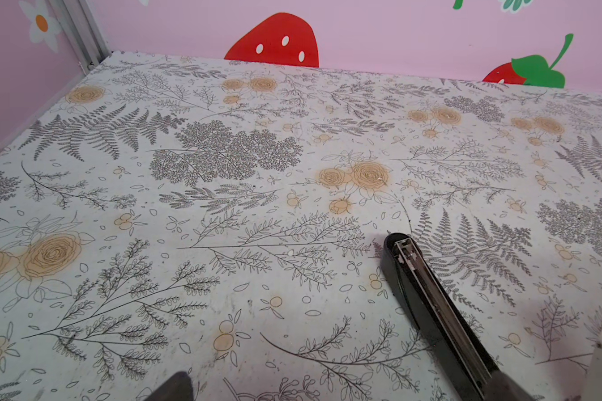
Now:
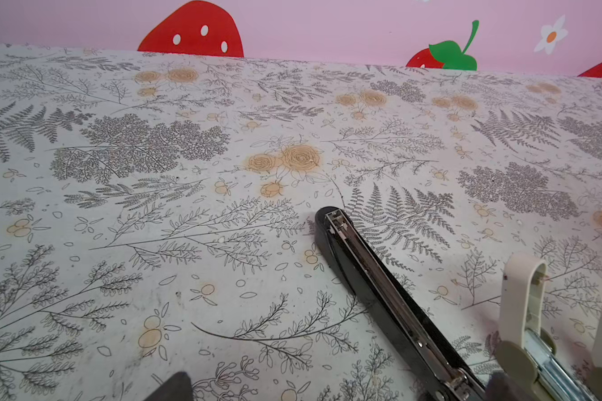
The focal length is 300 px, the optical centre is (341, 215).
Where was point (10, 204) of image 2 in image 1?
[117, 199]
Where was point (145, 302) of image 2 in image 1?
[221, 306]
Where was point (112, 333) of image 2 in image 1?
[192, 331]
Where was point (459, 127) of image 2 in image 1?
[542, 153]
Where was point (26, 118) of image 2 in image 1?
[133, 120]
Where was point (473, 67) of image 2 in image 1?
[561, 84]
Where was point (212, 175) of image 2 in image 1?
[285, 187]
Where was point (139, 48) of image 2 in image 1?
[226, 56]
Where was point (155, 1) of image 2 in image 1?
[244, 14]
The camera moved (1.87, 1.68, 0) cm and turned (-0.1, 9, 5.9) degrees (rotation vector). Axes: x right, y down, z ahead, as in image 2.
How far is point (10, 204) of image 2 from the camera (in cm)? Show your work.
In image 1: (117, 199)
Lens distortion: small
Without the rotation = (117, 199) rotated by (0.1, -9, -5.9) degrees = (33, 225)
Parallax in x = 33 - 10 = 23 px
Pixels from centre = 33 - 341 = -308 px
Depth = (focal length * move right - pixels from centre * move ahead) / parallax = (300 * 1.87 - (-308) * 0) / 23 = (561 - 0) / 23 = 561 / 23 = 24.4 cm
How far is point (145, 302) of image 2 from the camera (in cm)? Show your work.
In image 1: (221, 306)
Lens distortion: small, but non-square pixels can throw off triangulation
Depth by eye ~ 20.3 cm
